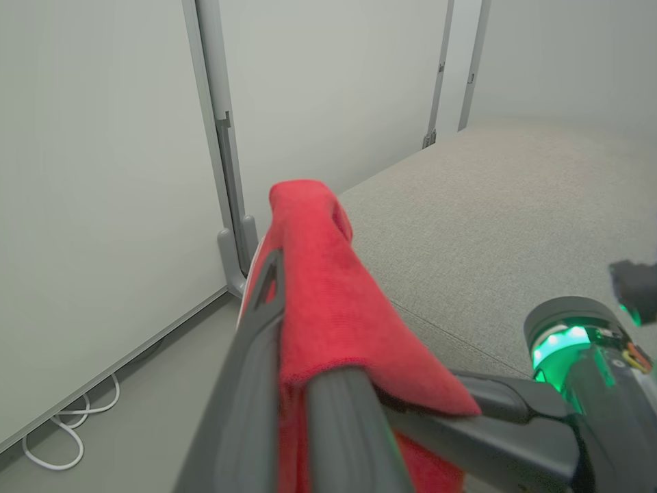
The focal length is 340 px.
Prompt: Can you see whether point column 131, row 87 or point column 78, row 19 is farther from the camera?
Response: Point column 131, row 87.

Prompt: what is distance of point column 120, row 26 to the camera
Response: About 47.1 centimetres.

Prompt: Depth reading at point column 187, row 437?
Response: About 61.2 centimetres.

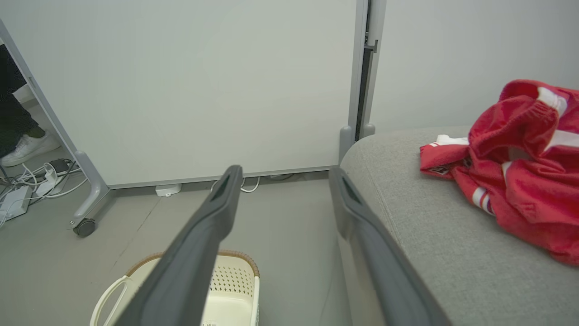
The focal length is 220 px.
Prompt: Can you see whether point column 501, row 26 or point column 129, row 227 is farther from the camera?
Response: Point column 129, row 227.

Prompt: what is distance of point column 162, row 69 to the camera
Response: About 63.0 centimetres.

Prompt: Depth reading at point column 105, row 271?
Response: About 63.4 centimetres.

